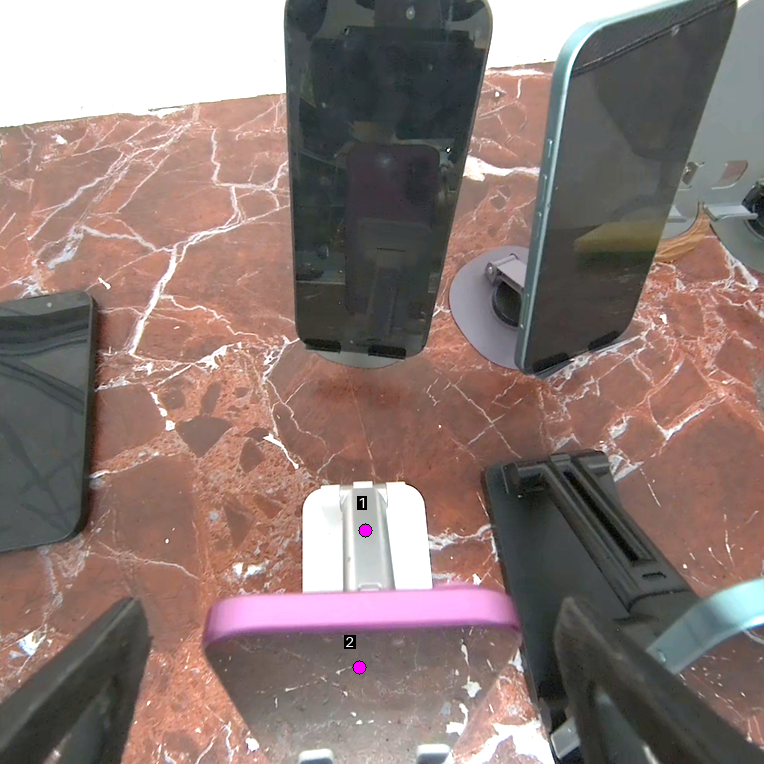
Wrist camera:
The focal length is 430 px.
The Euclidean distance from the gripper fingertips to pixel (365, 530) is 11 cm.
